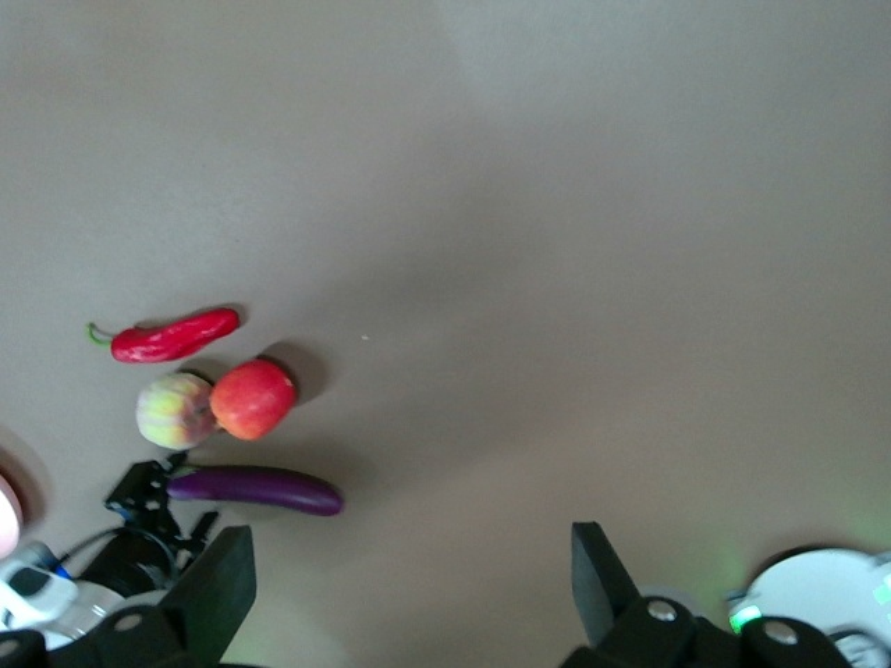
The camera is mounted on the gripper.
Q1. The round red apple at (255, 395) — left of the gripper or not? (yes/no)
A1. yes

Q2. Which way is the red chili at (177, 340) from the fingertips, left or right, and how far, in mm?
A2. I'd say 251 millimetres left.

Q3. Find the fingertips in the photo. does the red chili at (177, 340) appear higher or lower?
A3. The red chili at (177, 340) is higher in the photo.

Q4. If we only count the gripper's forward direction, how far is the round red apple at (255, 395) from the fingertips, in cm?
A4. I'd say 34.6 centimetres.

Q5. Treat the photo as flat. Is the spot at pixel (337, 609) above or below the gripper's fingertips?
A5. In the photo, the spot at pixel (337, 609) is below the gripper's fingertips.

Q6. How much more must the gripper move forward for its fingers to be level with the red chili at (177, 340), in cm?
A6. Something like 36.6 centimetres.

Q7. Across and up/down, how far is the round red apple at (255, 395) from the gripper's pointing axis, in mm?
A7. It's 169 millimetres left and 37 millimetres down.

